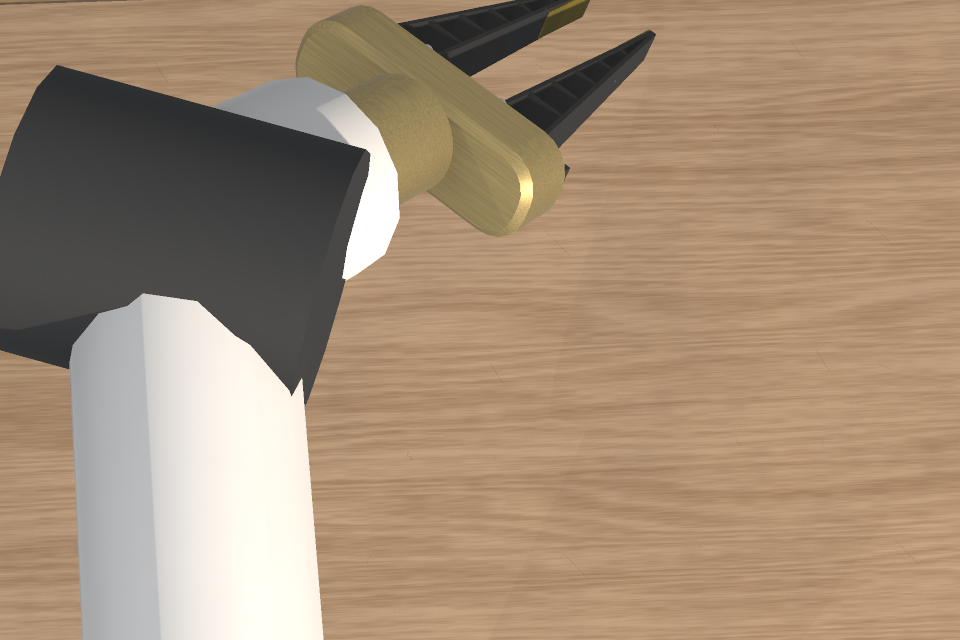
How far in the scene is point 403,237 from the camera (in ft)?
4.186

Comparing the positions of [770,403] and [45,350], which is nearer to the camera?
[45,350]

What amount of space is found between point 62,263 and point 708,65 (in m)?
0.637

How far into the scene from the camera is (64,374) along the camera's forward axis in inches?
49.37

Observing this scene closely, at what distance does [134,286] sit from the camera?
28.53 inches

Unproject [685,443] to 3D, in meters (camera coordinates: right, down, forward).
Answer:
(0.104, 0.063, 1.257)

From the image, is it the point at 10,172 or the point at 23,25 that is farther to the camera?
the point at 23,25

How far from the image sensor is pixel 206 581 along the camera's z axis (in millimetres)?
694

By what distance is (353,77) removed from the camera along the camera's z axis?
0.865m

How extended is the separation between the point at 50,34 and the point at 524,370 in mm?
304

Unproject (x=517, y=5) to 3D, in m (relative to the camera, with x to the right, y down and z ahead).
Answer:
(0.014, -0.119, 0.936)

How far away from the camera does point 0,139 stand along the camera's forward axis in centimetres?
128.0

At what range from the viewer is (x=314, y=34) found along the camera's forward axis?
0.868 m

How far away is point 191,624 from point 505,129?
0.773 feet

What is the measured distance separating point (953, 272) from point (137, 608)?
687 millimetres

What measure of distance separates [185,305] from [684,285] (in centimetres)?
58.4

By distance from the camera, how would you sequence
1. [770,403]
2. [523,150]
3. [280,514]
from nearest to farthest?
[280,514] → [523,150] → [770,403]

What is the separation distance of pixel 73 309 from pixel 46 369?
53.3 centimetres

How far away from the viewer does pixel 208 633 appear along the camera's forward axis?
0.689 m

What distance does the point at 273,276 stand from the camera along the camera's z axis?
720mm

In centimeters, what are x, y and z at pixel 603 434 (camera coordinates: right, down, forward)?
(6.3, 5.8, 125.6)

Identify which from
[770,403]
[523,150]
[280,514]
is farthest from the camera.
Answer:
[770,403]
